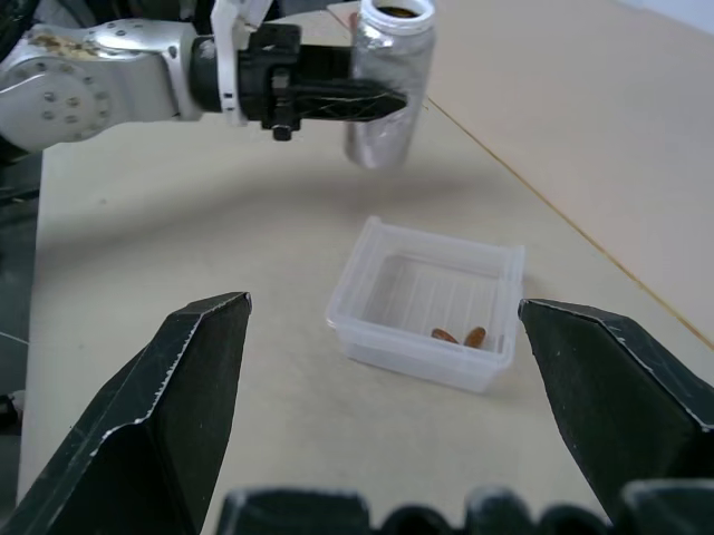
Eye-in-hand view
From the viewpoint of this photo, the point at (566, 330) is 0.084 m away.
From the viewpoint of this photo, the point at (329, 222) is 0.353 m away.
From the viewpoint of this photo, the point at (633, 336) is 0.071 m away.
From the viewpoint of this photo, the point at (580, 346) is 0.080 m away.
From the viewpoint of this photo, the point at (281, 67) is 0.272 m away.
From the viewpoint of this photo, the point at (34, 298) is 0.311 m away.
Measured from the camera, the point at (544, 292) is 0.302 m away.
